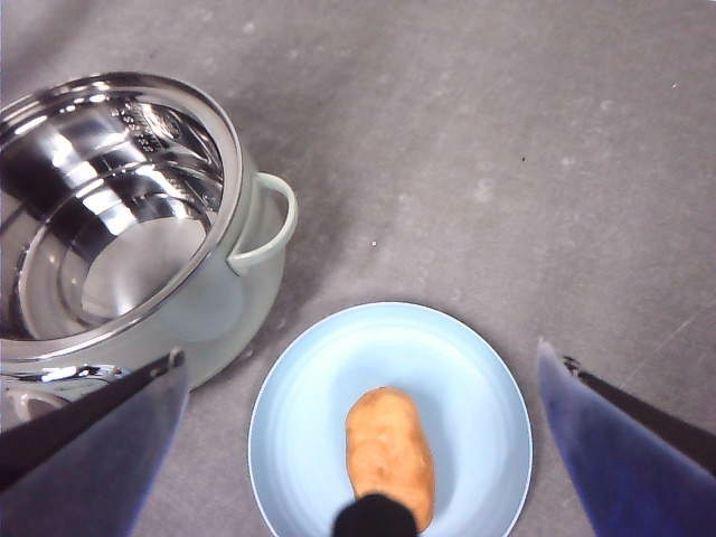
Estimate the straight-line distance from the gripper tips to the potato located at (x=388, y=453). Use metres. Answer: My estimate: 0.211 m.
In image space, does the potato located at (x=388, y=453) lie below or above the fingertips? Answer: The potato located at (x=388, y=453) appears below the fingertips in the camera image.
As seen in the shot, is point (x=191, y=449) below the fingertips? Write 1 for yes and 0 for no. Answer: 1.
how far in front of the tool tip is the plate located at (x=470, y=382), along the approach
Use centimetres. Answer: Estimated 21.3 cm.
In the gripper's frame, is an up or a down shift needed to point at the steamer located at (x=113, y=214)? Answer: It's down in the gripper's frame.
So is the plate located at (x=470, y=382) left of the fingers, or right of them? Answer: That's right.
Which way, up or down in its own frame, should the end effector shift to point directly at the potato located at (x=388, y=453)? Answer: Move down.
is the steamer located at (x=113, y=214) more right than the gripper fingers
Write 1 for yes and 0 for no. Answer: 0
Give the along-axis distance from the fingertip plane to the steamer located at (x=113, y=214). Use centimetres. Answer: The steamer located at (x=113, y=214): 33.1 cm.
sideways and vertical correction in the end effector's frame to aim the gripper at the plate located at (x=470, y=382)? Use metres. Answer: It's 0.080 m right and 0.150 m down.
